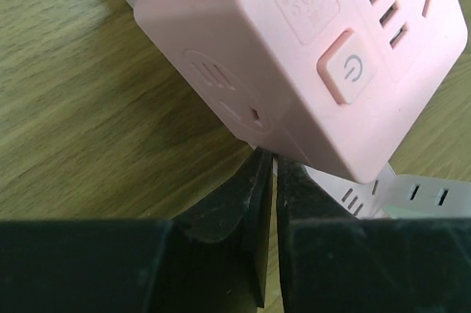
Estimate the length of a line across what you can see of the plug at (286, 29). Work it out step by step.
True span: about 9.7 cm
Edges: (142, 29), (466, 29)
Span in the image = 466 - 142 = 324 px
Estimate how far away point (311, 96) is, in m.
0.081
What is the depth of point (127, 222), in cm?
3.4
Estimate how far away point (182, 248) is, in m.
0.038
